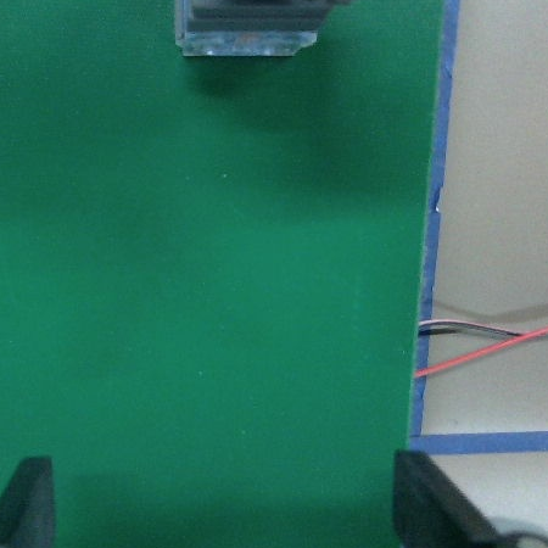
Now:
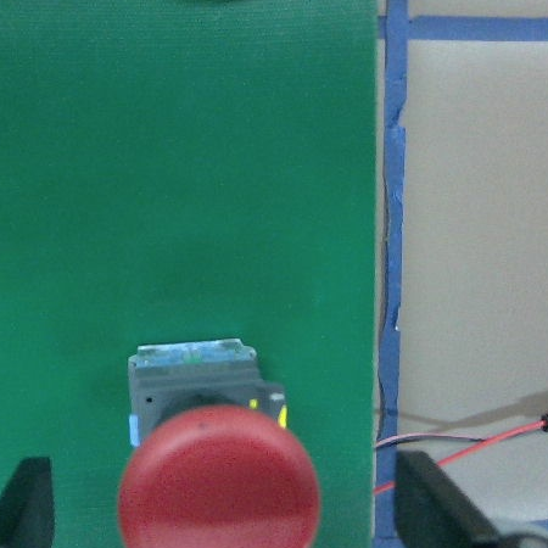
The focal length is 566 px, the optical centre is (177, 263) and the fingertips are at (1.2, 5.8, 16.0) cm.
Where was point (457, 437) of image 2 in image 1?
[493, 329]
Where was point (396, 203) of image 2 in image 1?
[446, 76]
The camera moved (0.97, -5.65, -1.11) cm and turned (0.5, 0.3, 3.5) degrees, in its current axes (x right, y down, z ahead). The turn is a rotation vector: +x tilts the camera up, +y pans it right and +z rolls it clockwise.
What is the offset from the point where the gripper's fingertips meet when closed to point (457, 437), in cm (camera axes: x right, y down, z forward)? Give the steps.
In image 1: (493, 329)
Lens distortion: small
Without the rotation = (493, 329) rotated by (-0.5, -0.3, -3.5) degrees = (493, 315)
Shift in y = 315 - 437 = -122 px
Pixels from centre = 315 - 263 = 52 px
Depth = (focal length * move down - pixels from centre * move ahead) / shift = (566 * (-5.65) - 52 * (-1.11)) / (-122) = (-3197.9 - (-57.72)) / (-122) = -3140.18 / (-122) = 25.7 cm
Right of the camera = (x - centre x) * depth / focal length = (457 - 177) * 25.7 / 566 = 12.7 cm
Down from the camera = (y - centre y) * depth / focal length = (437 - 263) * 25.7 / 566 = 7.9 cm
From the fingertips = (right, down, depth) - fingertips = (12.7, 7.9, 25.7) - (1.2, 5.8, 16.0) = (11.5, 2.1, 9.7) cm
Between the fingers? no
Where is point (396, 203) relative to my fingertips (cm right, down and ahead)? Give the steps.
In image 1: (446, 76)
Lens distortion: small
Without the rotation = (446, 76) rotated by (-0.5, -0.3, -3.5) degrees = (430, 66)
Shift in y = 66 - 203 = -137 px
Pixels from centre = 66 - 263 = -197 px
Depth = (focal length * move down - pixels from centre * move ahead) / shift = (566 * (-5.65) - (-197) * (-1.11)) / (-137) = (-3197.9 - 218.67) / (-137) = -3416.57 / (-137) = 24.9 cm
Right of the camera = (x - centre x) * depth / focal length = (396 - 177) * 24.9 / 566 = 9.6 cm
Down from the camera = (y - centre y) * depth / focal length = (203 - 263) * 24.9 / 566 = -2.6 cm
From the fingertips = (right, down, depth) - fingertips = (9.6, -2.6, 24.9) - (1.2, 5.8, 16.0) = (8.4, -8.4, 8.9) cm
Between the fingers? no
